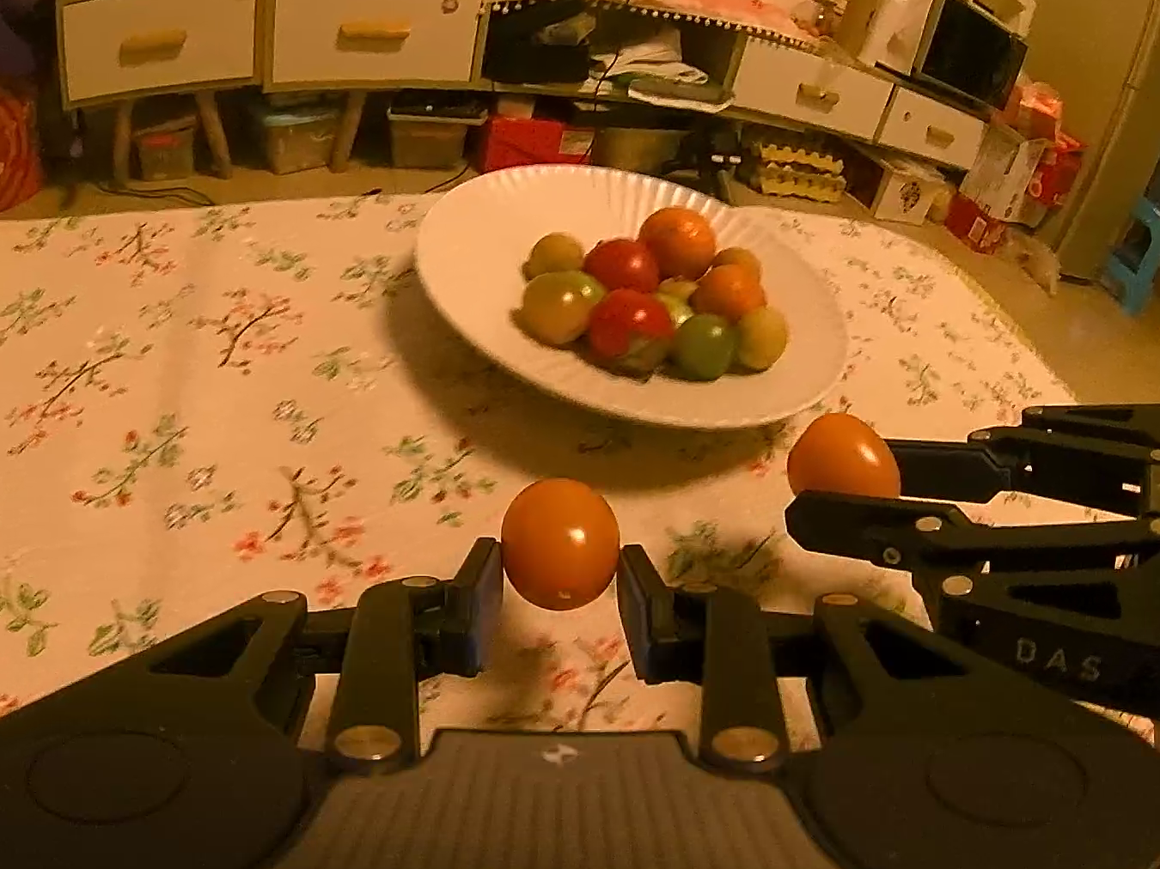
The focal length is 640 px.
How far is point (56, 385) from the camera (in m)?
0.219
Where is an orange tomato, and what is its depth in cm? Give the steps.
Pixel: (561, 542)
Edge pixels: (561, 478), (561, 611)
Span in the image = 611 − 478 = 133 px
Real span ≈ 3.2 cm
Distance = focal length × real span / span in the image = 640 × 3.2 / 133 = 15.4 cm
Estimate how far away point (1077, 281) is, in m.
1.766
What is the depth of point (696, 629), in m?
0.103
